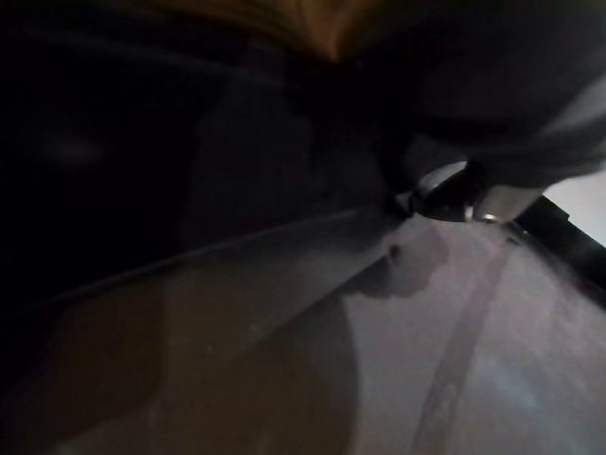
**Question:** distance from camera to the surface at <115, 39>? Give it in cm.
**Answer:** 6.1 centimetres

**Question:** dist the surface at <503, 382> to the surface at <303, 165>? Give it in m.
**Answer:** 0.129 metres

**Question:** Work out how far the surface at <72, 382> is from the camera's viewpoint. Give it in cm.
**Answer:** 7.0 centimetres

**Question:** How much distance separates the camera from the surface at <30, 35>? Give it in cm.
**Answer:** 5.2 centimetres

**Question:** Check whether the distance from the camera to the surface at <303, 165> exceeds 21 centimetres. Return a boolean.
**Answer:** False

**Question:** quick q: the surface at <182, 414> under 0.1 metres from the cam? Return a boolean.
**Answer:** True

